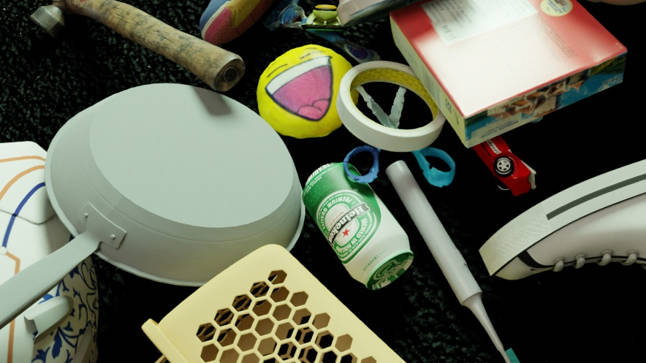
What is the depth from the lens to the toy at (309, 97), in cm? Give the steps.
Opposite edges: (256, 92), (338, 91)
Real span across the view: about 7.4 cm
Span in the image = sqrt((338 - 256)^2 + (92 - 91)^2) = 82 px
Focal length: about 670 px
Distance from the camera = focal length * real span / span in the image = 670 * 7.4 / 82 = 60.5 cm
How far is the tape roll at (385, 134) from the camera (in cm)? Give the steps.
Opposite edges: (338, 114), (442, 114)
Real span across the view: about 8.9 cm
Span in the image = 442 - 338 = 104 px
Distance from the camera = focal length * real span / span in the image = 670 * 8.9 / 104 = 57.3 cm
